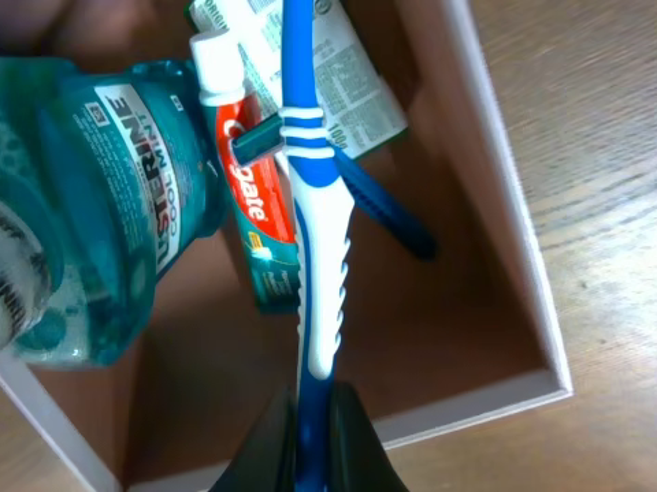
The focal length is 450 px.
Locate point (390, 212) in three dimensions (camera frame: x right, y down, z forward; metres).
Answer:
(0.029, -0.016, 0.211)

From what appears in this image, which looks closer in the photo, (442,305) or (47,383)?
(47,383)

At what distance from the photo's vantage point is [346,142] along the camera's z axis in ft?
0.600

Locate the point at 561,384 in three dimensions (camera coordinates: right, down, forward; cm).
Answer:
(7.8, 4.7, 15.4)

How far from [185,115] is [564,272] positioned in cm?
20.1

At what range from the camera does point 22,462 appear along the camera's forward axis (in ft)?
0.987

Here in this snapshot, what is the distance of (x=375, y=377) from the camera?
0.203 metres

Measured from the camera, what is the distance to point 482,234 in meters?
0.217

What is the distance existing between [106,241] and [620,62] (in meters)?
0.221

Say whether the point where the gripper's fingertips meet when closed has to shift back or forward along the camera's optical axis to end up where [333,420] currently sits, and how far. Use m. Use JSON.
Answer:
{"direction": "back", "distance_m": 0.019}

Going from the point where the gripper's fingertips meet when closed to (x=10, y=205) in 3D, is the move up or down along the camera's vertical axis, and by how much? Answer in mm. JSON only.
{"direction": "up", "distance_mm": 42}

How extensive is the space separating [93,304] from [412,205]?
0.161 m

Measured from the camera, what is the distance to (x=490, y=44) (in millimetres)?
199

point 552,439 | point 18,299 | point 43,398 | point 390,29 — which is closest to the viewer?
point 18,299

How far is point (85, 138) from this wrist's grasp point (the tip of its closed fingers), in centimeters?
7.7

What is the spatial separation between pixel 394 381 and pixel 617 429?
0.173 metres

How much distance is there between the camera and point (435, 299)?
24.1 cm

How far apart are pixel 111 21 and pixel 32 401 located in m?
0.167

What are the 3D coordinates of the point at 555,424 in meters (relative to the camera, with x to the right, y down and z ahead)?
(0.136, 0.107, 0.275)

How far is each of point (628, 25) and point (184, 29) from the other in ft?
0.633

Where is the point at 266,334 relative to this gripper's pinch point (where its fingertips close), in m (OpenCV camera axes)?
(-0.029, 0.016, 0.157)

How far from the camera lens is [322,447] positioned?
2.68 inches

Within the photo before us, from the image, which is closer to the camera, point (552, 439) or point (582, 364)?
point (582, 364)

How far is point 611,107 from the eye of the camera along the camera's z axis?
8.19 inches

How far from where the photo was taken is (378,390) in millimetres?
193

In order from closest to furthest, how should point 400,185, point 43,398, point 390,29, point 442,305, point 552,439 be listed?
point 43,398, point 390,29, point 400,185, point 442,305, point 552,439
